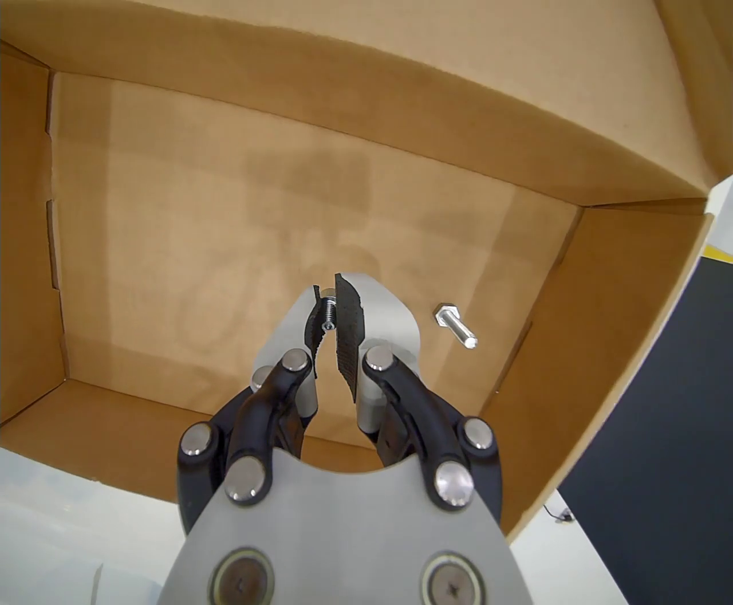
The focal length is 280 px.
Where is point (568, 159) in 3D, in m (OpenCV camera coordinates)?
(0.087, -0.054, 0.102)

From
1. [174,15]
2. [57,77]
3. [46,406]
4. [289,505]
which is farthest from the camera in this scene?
[46,406]

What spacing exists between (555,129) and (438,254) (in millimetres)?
84

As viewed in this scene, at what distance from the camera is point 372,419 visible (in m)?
0.09

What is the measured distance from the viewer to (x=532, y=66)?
8.4 cm

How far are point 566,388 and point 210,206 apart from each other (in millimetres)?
217

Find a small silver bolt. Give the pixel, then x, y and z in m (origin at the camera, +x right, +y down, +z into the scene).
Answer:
(328, 315), at (-0.011, 0.010, 0.125)

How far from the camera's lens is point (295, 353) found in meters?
0.09

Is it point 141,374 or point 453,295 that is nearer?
point 453,295

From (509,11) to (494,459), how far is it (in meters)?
0.15

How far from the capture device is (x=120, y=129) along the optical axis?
145 millimetres

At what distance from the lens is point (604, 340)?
12.0cm

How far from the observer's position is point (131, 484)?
14.7 centimetres

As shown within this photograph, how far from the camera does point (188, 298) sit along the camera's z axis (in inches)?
6.91

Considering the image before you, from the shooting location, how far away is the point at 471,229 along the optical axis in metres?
0.15

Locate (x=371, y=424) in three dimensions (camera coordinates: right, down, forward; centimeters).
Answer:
(0.7, 4.3, 9.1)

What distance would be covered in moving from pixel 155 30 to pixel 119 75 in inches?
2.74

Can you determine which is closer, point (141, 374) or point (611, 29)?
point (611, 29)
